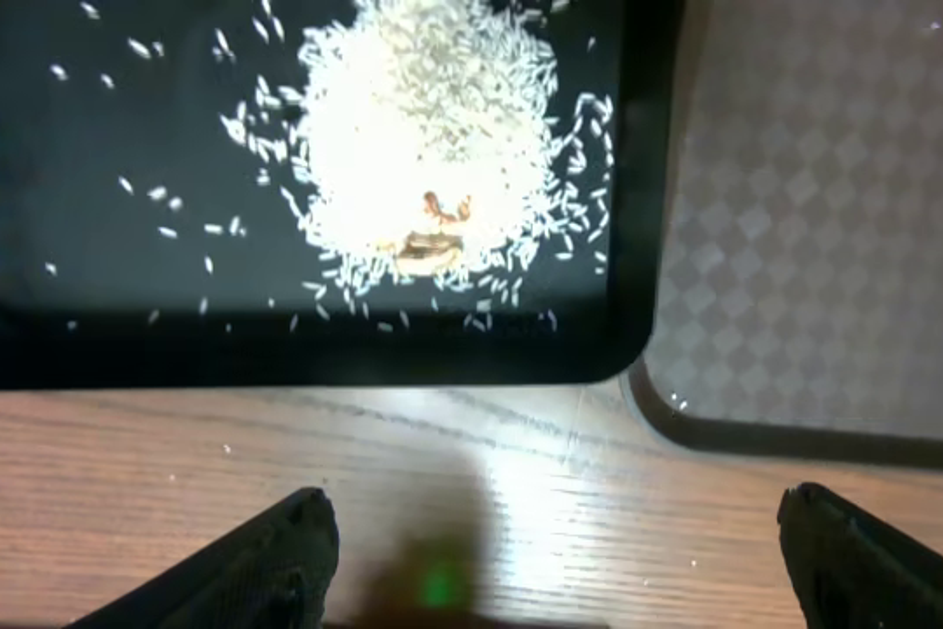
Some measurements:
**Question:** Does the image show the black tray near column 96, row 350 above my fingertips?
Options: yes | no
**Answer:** yes

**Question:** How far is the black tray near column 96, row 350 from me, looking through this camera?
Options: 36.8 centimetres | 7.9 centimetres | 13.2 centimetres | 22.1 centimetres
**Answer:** 22.1 centimetres

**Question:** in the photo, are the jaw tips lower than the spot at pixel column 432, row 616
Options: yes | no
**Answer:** no

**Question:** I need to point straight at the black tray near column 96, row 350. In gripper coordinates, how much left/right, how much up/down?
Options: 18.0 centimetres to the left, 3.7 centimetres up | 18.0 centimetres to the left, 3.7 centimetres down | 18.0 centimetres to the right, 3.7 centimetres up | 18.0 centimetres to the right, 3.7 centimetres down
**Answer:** 18.0 centimetres to the left, 3.7 centimetres down

